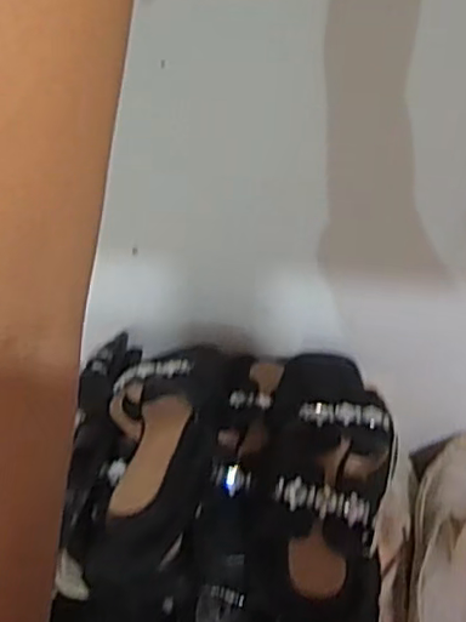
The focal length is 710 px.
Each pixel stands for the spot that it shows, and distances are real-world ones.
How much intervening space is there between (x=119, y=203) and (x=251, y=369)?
0.726 ft

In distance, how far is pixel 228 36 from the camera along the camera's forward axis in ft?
2.093

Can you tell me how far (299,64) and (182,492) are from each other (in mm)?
392

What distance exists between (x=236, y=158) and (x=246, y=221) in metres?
0.068

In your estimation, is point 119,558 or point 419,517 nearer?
point 119,558

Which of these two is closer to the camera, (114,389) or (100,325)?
(114,389)

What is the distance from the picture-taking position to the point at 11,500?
0.151 metres

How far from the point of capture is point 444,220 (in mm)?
617

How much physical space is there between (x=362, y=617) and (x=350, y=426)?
0.508 feet

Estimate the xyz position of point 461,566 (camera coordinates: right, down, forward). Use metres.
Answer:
(0.189, 0.211, 0.595)

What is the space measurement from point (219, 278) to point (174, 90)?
20.2 cm

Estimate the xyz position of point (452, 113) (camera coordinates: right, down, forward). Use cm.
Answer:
(17.6, -15.9, 55.6)

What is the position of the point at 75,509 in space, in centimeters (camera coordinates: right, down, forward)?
(-13.4, 16.9, 61.6)

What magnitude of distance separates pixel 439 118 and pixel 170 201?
0.945 ft

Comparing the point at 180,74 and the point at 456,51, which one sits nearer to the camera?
the point at 456,51

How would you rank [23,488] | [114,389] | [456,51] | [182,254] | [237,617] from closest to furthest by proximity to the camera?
[23,488] < [456,51] < [237,617] < [114,389] < [182,254]

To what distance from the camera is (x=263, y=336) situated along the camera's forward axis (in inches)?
30.13

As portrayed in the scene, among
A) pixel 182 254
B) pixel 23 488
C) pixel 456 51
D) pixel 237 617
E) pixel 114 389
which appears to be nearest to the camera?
pixel 23 488

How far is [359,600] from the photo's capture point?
0.583m

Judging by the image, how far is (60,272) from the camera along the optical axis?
0.504 feet

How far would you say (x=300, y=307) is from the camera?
74.6 centimetres

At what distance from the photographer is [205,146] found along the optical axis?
698 millimetres

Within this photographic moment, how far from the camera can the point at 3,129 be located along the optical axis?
13.2 cm
